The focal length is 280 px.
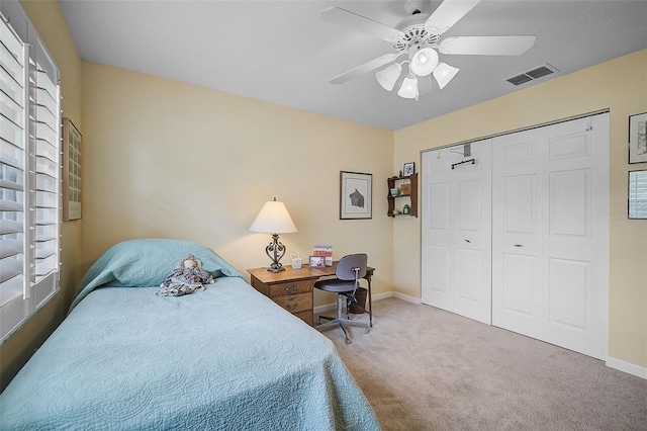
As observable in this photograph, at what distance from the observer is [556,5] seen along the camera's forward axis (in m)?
1.67

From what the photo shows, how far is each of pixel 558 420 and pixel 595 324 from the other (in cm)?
122

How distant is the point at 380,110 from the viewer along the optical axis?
11.2ft

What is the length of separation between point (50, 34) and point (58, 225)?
3.49 ft

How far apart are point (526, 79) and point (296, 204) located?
264 cm

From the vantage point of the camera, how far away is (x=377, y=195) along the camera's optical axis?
4.11 meters

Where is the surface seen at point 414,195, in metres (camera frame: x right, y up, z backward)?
(1.29, 0.28, -3.88)

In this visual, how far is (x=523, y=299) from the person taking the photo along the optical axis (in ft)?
9.55

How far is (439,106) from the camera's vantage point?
130 inches

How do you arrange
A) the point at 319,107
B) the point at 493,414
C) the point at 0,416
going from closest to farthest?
the point at 0,416 → the point at 493,414 → the point at 319,107

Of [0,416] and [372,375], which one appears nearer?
[0,416]

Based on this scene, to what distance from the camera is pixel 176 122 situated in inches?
105

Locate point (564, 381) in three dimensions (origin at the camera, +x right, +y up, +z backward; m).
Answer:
(1.83, -1.26, -2.10)

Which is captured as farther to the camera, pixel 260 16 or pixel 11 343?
pixel 260 16

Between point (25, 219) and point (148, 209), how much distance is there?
1.54 m

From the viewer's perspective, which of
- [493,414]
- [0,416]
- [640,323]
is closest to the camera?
[0,416]

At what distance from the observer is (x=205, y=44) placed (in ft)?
6.83

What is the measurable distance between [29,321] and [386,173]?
390cm

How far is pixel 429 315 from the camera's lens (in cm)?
345

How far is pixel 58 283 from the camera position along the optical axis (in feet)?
5.19

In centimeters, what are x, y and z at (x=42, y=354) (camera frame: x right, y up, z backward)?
(-103, -51, -101)

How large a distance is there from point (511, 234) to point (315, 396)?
2932 millimetres

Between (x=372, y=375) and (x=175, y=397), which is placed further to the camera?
(x=372, y=375)
